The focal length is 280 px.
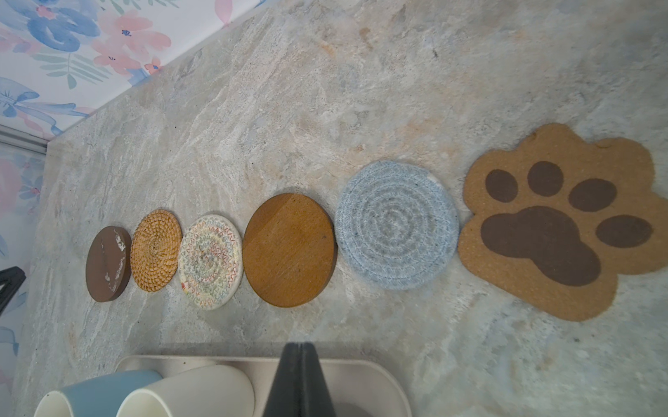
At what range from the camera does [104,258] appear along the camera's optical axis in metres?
0.389

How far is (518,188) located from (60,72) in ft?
2.268

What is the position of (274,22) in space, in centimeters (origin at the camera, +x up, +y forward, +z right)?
(23.0, 35.2, -8.0)

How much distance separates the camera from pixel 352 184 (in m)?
0.272

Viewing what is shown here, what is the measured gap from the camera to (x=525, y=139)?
9.09 inches

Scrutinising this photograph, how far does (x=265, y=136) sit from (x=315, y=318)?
20.2cm

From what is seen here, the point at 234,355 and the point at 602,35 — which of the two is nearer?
the point at 602,35

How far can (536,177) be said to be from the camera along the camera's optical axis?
0.730 feet

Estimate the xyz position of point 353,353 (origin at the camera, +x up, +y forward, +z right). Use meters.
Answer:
(-0.120, 0.253, 0.015)

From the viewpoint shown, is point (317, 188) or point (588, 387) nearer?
point (588, 387)

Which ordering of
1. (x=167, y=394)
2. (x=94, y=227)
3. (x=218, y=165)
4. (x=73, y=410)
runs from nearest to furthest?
(x=167, y=394)
(x=73, y=410)
(x=218, y=165)
(x=94, y=227)

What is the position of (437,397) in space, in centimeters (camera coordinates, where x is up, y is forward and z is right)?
(-13.5, 22.7, 7.7)

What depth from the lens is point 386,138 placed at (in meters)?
0.274

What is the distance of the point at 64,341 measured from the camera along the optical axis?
0.414 meters

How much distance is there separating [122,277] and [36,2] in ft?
1.243

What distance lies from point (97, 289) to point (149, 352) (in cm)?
14.1

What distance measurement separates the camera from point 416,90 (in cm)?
27.1

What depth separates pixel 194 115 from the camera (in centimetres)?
38.1

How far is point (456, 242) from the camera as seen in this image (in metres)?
0.234

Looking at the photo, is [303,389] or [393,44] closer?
[303,389]

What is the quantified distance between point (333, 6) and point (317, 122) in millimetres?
135

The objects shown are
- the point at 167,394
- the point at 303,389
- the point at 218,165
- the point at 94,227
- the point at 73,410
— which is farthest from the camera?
the point at 94,227

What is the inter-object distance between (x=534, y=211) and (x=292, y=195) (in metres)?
0.199
